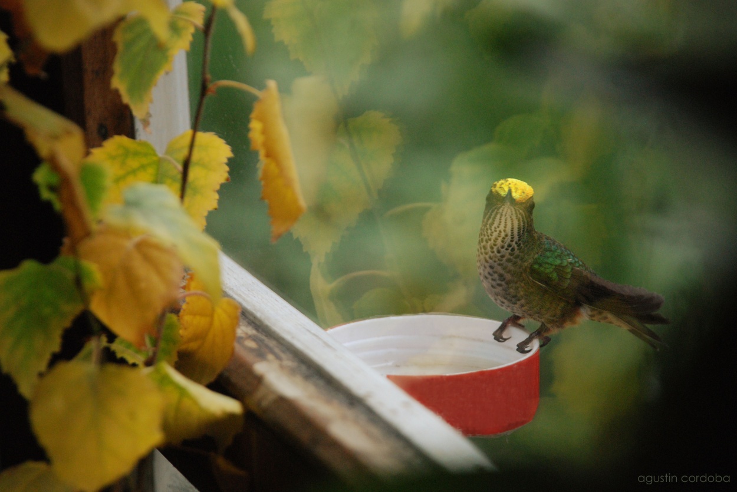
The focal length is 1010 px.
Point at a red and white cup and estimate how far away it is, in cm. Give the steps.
Location: (453, 367)
Endpoints: (331, 329), (539, 399)
Apparent size = √((539 - 331)² + (399 - 329)²) = 219 px
Real size ≈ 8.8 cm
Distance = focal length · real size / apparent size = 1010 · 8.8 / 219 = 40.6 cm
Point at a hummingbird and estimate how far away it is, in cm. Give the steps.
Location: (550, 276)
Endpoints: (482, 228), (656, 349)
Apparent size = √((656 - 482)² + (349 - 228)²) = 212 px
Real size ≈ 8.0 cm
Distance = focal length · real size / apparent size = 1010 · 8.0 / 212 = 38.1 cm
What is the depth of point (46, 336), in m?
0.26
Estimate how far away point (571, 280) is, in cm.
37.8
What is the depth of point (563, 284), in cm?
37.8
